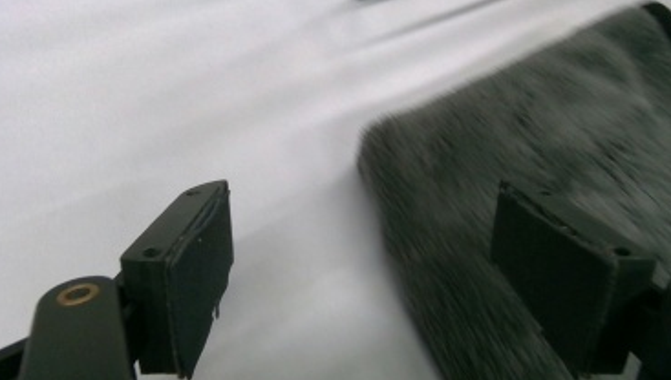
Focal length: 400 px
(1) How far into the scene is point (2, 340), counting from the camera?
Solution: 10.6 cm or so.
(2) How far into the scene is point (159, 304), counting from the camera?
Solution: 6.6 cm or so.
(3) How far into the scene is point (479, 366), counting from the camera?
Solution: 9.9 cm or so.
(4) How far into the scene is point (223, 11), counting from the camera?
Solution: 16.4 cm or so.
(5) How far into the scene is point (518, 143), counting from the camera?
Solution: 12.7 cm or so.
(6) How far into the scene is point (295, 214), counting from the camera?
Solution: 13.8 cm or so.
